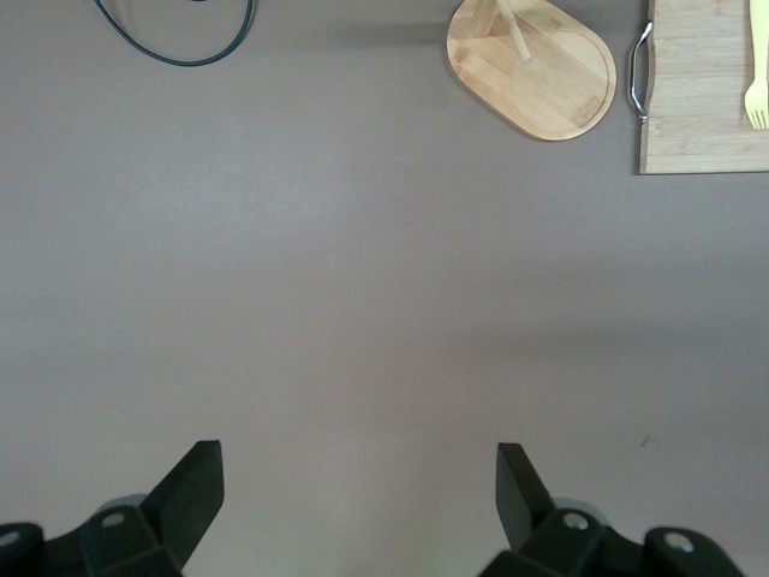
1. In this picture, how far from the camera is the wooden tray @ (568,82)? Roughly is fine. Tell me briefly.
Somewhere near 56 cm.
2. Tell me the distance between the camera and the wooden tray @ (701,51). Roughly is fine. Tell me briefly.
It's roughly 55 cm from the lens.
